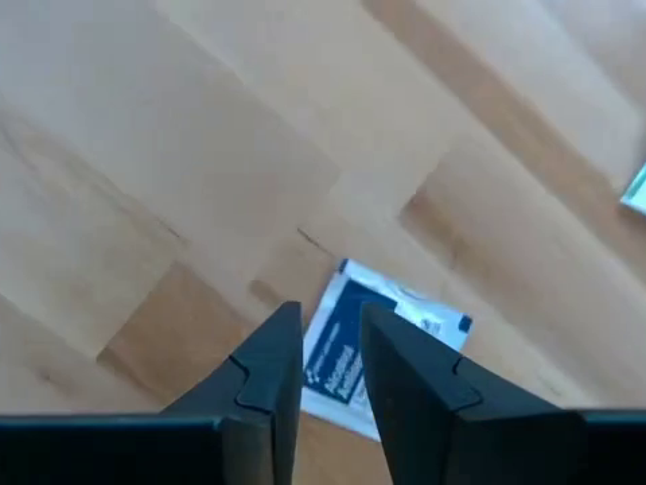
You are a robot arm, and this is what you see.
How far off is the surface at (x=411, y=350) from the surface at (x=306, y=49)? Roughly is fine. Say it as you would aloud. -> Ten centimetres.
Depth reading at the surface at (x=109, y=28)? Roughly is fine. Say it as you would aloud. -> Twelve centimetres.
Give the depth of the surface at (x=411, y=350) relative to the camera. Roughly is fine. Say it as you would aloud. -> Eight centimetres.
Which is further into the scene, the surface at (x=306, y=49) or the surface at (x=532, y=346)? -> The surface at (x=532, y=346).
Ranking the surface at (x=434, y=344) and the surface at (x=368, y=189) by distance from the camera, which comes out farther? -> The surface at (x=368, y=189).
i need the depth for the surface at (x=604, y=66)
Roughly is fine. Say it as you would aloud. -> Sixteen centimetres.
